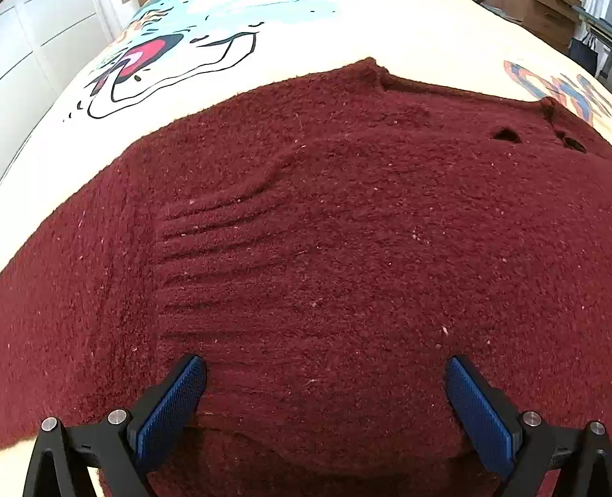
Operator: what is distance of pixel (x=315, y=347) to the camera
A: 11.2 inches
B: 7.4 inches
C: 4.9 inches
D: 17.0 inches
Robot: C
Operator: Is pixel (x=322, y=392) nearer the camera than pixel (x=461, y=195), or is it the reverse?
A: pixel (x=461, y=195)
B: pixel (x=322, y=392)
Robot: B
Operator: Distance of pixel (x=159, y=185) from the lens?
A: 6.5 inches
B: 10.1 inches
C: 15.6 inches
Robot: A
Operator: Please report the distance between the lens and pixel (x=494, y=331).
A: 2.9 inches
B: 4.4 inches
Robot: B
